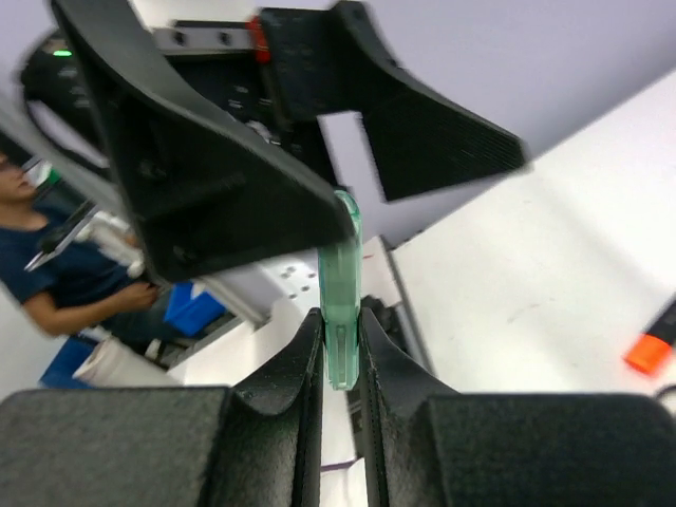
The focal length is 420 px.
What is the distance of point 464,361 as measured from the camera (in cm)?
52.0

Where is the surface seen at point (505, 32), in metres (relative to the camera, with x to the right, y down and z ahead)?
(0.238, -0.340, 0.614)

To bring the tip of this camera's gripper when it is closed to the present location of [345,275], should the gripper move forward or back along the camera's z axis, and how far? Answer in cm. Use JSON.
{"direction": "back", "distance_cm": 3.0}

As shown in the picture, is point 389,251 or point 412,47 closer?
point 412,47

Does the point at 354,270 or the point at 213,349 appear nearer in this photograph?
the point at 354,270

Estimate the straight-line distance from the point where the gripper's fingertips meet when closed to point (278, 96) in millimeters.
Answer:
103

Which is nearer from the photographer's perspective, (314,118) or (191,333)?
(314,118)

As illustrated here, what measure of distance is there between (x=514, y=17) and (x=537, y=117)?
6.52 inches

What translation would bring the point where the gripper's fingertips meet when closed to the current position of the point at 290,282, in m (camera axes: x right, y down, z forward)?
(-0.065, 0.009, 0.353)

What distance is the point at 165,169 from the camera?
13.0 cm

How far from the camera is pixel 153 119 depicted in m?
0.128

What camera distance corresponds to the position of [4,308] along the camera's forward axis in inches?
84.70

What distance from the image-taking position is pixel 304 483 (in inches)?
2.78

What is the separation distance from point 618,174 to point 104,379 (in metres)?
0.903

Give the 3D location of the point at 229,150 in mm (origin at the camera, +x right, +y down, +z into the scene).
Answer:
(-31, -29, 109)

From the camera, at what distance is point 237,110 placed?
18.2cm

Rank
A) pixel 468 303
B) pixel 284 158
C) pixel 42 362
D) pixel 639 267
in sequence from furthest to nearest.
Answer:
1. pixel 42 362
2. pixel 468 303
3. pixel 639 267
4. pixel 284 158

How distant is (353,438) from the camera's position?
541 mm

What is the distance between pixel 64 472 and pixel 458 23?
0.699 meters

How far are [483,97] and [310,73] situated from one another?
555 mm

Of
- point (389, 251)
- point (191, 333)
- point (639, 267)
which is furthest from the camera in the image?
point (191, 333)

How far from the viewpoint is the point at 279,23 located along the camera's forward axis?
18.7 cm

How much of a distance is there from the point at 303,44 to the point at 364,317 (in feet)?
0.448

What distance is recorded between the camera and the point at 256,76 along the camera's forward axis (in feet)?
0.622

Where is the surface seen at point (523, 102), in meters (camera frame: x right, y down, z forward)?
(0.291, -0.258, 0.678)

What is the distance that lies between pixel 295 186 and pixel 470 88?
25.36 inches

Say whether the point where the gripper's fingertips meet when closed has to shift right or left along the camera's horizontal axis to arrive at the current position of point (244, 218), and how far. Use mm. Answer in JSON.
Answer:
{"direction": "left", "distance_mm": 27}
